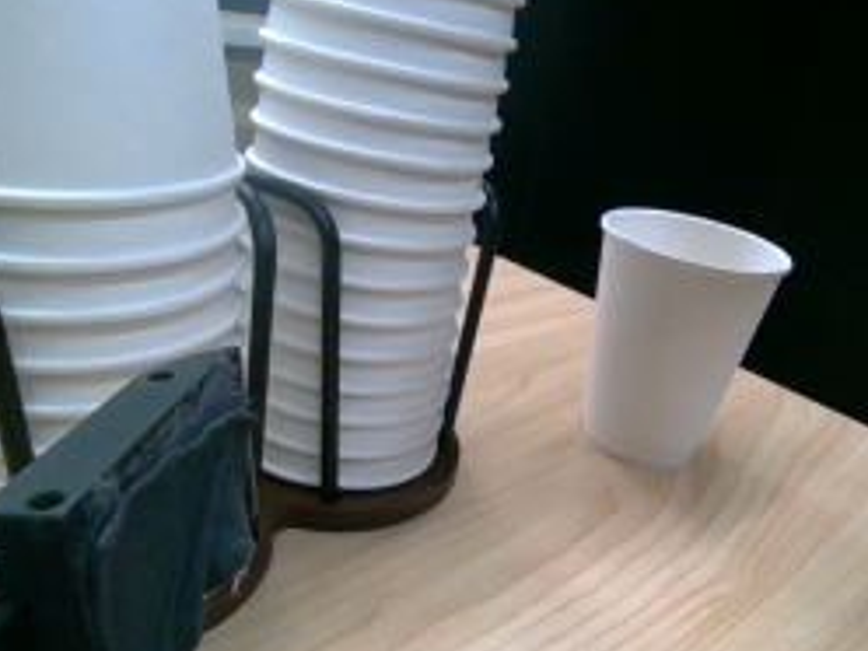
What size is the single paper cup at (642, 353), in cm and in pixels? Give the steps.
Physical span: about 13.0 cm
Edges: (596, 447), (707, 221)
Span in the image = sqrt((707 - 596)^2 + (447 - 221)^2) = 252 px
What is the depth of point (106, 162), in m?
0.17
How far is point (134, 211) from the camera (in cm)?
17.7
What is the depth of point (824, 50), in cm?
106.7
